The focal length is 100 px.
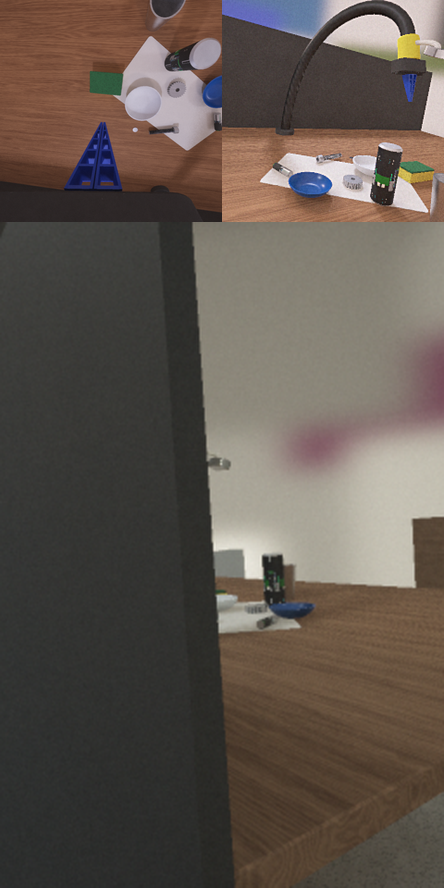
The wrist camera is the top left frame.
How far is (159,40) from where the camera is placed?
298mm

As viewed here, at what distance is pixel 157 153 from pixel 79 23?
0.551 metres

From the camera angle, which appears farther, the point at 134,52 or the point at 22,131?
the point at 22,131

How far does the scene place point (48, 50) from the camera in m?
0.341

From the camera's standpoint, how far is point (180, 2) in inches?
8.11

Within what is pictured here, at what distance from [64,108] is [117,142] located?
0.860 feet

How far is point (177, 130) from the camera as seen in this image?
36.1cm

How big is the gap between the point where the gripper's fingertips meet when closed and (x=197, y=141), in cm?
43.7

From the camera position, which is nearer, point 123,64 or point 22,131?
point 123,64

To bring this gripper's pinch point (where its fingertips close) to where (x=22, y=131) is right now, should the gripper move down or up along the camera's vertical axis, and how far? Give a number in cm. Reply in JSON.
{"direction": "down", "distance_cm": 7.4}

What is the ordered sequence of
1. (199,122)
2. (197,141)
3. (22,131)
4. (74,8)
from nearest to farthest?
(74,8), (199,122), (197,141), (22,131)

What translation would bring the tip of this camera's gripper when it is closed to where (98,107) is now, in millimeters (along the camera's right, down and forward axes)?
(-39, -34, 246)

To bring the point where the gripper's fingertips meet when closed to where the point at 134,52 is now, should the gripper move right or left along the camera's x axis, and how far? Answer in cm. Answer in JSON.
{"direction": "right", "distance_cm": 8.5}

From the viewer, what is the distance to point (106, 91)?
0.328 metres

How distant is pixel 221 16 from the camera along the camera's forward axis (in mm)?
267

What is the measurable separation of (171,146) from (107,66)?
1.312 ft

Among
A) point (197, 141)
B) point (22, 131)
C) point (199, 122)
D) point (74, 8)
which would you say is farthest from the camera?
point (22, 131)

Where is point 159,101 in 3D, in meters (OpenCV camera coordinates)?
(0.161, -0.031, 0.333)

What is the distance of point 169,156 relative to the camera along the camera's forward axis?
1.413 feet

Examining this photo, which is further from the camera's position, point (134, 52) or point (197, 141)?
point (197, 141)

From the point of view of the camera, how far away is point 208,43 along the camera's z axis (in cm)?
18.2

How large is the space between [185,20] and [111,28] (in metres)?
0.203

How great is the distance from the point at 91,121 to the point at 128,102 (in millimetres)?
171

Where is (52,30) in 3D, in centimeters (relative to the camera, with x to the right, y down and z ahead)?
(-18.7, -25.6, 32.0)

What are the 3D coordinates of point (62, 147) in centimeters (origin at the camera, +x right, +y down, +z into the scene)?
(-22.9, 17.4, 47.9)

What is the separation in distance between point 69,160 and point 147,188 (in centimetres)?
41.8

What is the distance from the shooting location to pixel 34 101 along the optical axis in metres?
0.413
